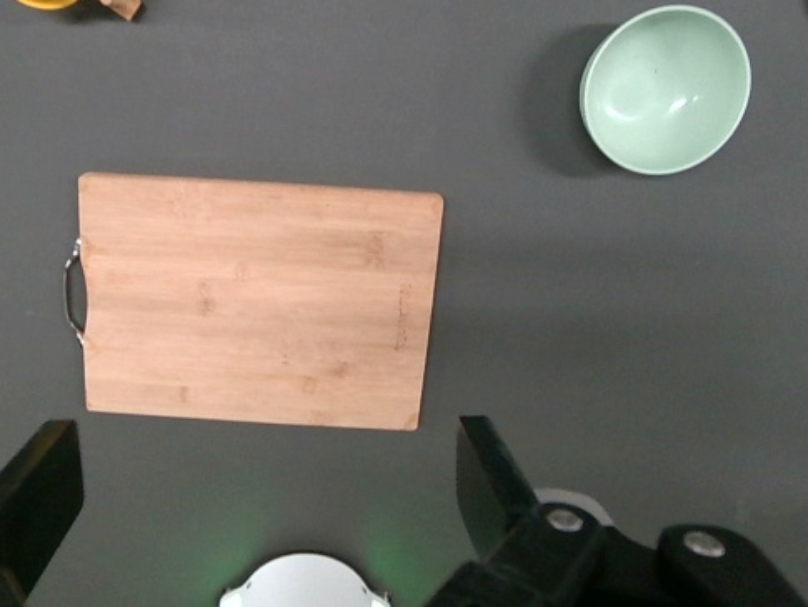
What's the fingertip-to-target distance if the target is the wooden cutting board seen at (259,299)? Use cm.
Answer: 44.9
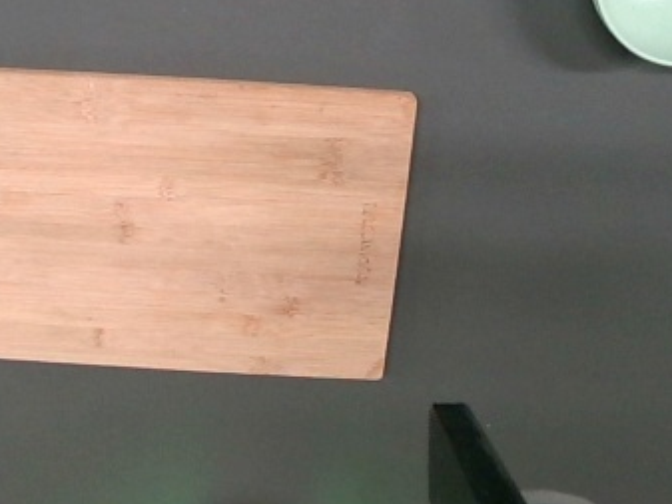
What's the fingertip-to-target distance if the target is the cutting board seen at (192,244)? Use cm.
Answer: 43.8
